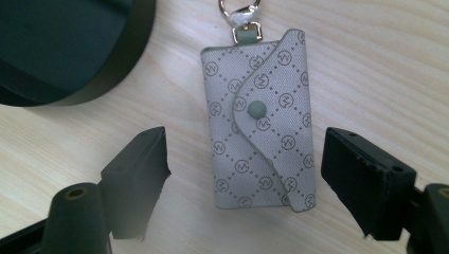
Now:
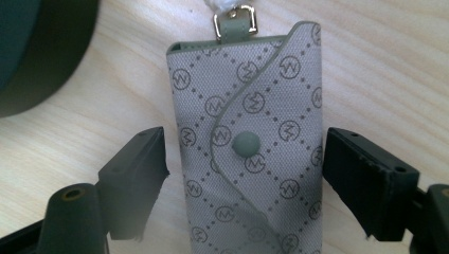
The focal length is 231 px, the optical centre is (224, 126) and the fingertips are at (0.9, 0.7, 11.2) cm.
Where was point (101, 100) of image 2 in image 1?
[149, 89]
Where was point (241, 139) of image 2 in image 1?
[253, 106]
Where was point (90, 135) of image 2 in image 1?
[139, 117]
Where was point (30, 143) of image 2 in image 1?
[94, 123]
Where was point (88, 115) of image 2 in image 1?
[139, 101]
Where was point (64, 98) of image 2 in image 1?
[122, 89]
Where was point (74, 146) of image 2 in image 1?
[127, 125]
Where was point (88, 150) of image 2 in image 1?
[137, 128]
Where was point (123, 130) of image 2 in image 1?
[164, 112]
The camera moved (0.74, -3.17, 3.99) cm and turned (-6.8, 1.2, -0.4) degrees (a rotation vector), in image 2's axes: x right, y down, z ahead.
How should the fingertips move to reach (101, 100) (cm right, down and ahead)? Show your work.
In image 1: (149, 89)
Lens distortion: small
Without the rotation = (149, 89) rotated by (6.8, -1.2, 0.4) degrees = (142, 59)
Disparity in x = 142 - 101 = 41 px
Pixels from centre = 142 - 224 = -82 px
Depth = (focal length * move right - pixels from centre * move ahead) / disparity = (231 * 0.74 - (-82) * 3.99) / 41 = (170.94 - (-327.18)) / 41 = 498.12 / 41 = 12.1 cm
Right of the camera = (x - centre x) * depth / focal length = (101 - 224) * 12.1 / 231 = -6.4 cm
Down from the camera = (y - centre y) * depth / focal length = (100 - 126) * 12.1 / 231 = -1.4 cm
From the fingertips = (right, down, depth) - fingertips = (-6.4, -1.4, 12.1) - (0.9, 0.7, 11.2) = (-7.3, -2.1, 0.9) cm
Would the fingertips close on that exact spot? no
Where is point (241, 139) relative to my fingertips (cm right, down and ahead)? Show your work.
In image 1: (253, 106)
Lens distortion: small
Without the rotation = (253, 106) rotated by (6.8, -1.2, 0.4) degrees = (249, 78)
Disparity in y = 78 - 139 = -61 px
Pixels from centre = 78 - 126 = -48 px
Depth = (focal length * move down - pixels from centre * move ahead) / disparity = (231 * (-3.17) - (-48) * 3.99) / (-61) = (-732.27 - (-191.52)) / (-61) = -540.75 / (-61) = 8.9 cm
Right of the camera = (x - centre x) * depth / focal length = (241 - 224) * 8.9 / 231 = 0.7 cm
Down from the camera = (y - centre y) * depth / focal length = (139 - 126) * 8.9 / 231 = 0.5 cm
From the fingertips = (right, down, depth) - fingertips = (0.7, 0.5, 8.9) - (0.9, 0.7, 11.2) = (-0.2, -0.2, -2.3) cm
Would the fingertips close on that exact spot? yes
